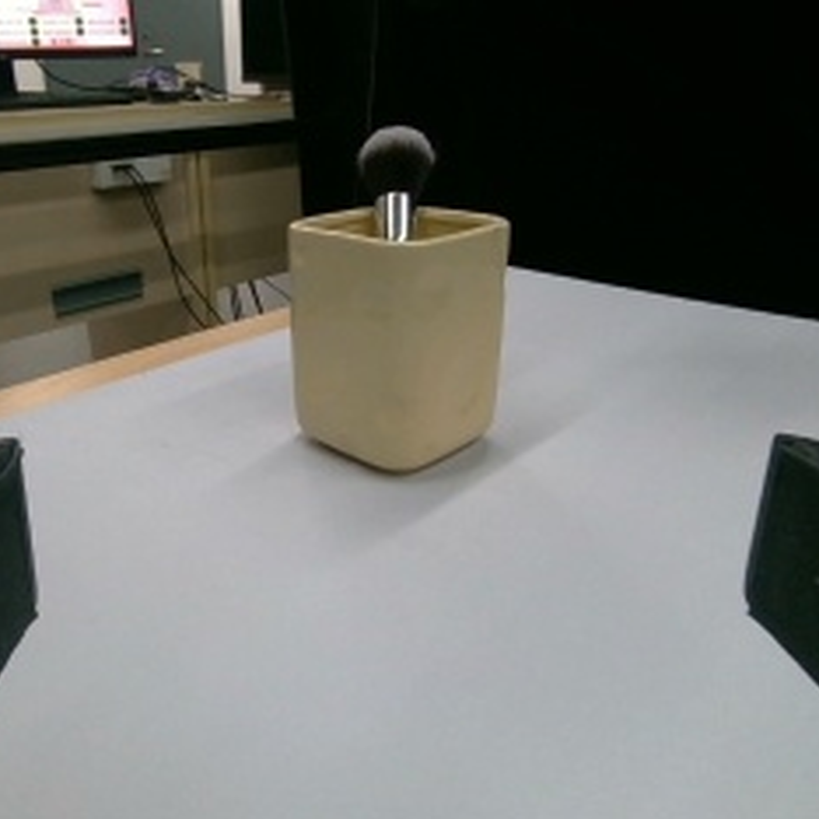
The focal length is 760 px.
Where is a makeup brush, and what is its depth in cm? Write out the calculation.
Position in the image: (393, 162)
Edge pixels: (365, 183), (421, 183)
Size in the image = 421 - 365 = 56 px
Real size ~ 2.8 cm
Depth = focal length * real size / size in the image = 760 * 2.8 / 56 = 38.0 cm
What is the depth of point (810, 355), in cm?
48.4
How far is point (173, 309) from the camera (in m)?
1.758
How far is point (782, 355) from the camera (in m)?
0.486
